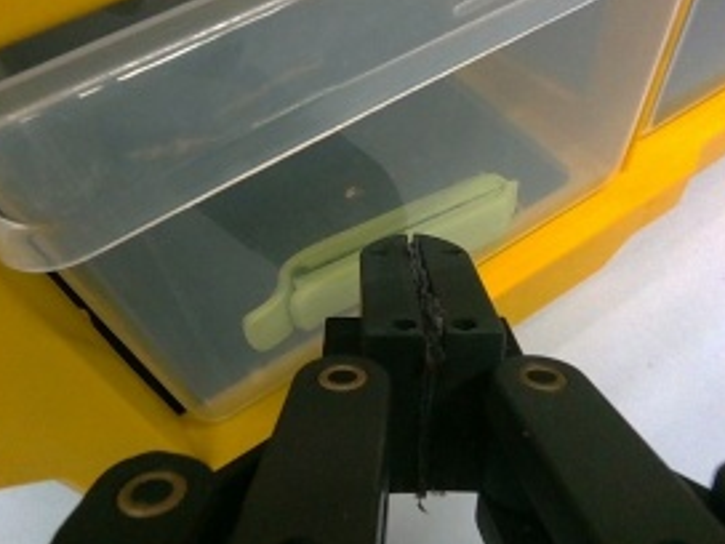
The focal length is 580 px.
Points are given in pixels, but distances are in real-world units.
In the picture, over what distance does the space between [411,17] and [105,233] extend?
0.044m

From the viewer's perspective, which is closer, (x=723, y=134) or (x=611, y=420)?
(x=611, y=420)

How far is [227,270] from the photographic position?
9.3cm

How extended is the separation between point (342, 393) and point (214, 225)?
3.3 centimetres

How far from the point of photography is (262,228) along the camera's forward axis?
0.302 feet

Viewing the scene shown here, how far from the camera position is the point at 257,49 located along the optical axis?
6.2 centimetres

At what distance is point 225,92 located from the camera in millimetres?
63

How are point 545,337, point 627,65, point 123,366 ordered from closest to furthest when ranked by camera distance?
point 123,366
point 627,65
point 545,337

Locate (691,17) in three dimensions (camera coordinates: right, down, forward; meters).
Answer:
(0.069, -0.053, 0.120)

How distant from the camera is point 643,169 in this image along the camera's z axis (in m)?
0.144

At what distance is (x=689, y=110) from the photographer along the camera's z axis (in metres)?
0.153

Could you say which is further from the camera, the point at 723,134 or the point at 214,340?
the point at 723,134

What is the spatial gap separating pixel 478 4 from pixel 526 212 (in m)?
0.064

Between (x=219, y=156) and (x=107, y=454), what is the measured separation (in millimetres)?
42

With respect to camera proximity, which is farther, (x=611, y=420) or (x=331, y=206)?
(x=331, y=206)

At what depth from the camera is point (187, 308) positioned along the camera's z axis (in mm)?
92

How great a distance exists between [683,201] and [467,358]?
0.406 ft

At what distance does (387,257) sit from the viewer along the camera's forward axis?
0.311 ft

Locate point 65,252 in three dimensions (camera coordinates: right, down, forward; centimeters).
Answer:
(-3.2, -0.2, 6.1)

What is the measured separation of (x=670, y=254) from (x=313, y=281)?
0.374 ft

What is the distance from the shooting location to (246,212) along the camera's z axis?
0.088 meters

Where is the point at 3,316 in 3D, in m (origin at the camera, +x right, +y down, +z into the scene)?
(-0.038, 0.005, 0.061)

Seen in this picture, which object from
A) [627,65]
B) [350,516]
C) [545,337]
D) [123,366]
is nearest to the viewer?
[350,516]
